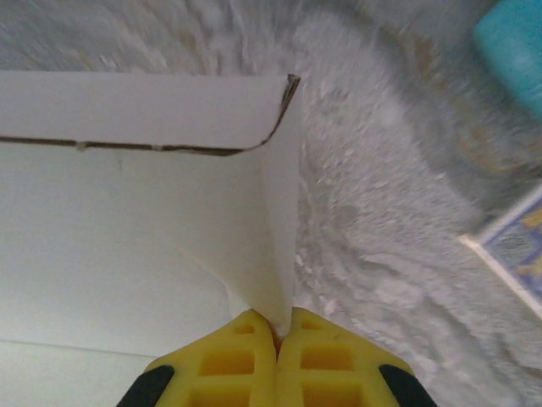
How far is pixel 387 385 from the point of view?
5.7 centimetres

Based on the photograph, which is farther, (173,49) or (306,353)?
(173,49)

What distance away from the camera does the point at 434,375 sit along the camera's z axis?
0.178 m

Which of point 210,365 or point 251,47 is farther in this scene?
point 251,47

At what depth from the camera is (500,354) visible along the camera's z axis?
0.563 feet

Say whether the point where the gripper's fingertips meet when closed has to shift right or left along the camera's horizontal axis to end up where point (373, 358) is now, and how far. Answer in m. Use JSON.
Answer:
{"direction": "right", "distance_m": 0.019}

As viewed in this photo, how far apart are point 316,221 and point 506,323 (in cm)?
11.1

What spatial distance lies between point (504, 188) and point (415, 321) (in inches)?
3.21

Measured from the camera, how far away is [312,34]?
0.549 ft

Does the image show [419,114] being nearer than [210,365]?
No

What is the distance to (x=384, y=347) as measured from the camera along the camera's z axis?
0.180m

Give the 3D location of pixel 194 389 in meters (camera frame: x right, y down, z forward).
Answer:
(-0.014, 0.033, 0.059)

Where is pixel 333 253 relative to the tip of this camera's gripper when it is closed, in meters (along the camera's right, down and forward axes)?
(0.032, -0.008, 0.085)

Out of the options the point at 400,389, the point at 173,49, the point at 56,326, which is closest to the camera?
the point at 400,389

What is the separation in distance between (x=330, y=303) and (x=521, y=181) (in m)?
0.113

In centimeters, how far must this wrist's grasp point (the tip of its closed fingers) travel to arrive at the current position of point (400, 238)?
10.5

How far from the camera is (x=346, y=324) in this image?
182mm

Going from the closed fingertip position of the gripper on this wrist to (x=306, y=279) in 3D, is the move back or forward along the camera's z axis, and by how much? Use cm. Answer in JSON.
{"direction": "forward", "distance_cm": 8.9}

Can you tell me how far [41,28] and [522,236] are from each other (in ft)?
0.897

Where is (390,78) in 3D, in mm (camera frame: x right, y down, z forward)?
(59, -63, 164)

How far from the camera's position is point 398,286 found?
17.6 cm

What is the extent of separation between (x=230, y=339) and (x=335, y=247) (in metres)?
0.112

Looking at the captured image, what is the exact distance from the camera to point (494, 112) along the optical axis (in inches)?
6.26

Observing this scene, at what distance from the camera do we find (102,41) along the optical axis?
184 millimetres

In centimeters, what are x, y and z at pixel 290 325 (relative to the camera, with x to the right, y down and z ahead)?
(0.4, 3.0, 8.2)

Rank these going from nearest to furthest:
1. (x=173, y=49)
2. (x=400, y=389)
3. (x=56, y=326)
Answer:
(x=400, y=389) < (x=56, y=326) < (x=173, y=49)
